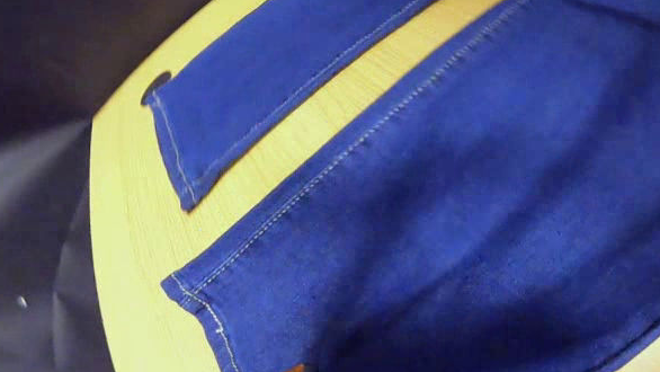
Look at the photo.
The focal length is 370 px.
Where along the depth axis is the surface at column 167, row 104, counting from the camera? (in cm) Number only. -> 30.8
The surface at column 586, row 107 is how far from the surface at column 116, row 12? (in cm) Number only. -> 48.7
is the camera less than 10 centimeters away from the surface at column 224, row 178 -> no
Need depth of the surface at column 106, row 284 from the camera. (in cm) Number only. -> 25.4
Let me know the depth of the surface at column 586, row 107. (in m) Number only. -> 0.135
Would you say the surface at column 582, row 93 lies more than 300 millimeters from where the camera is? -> no
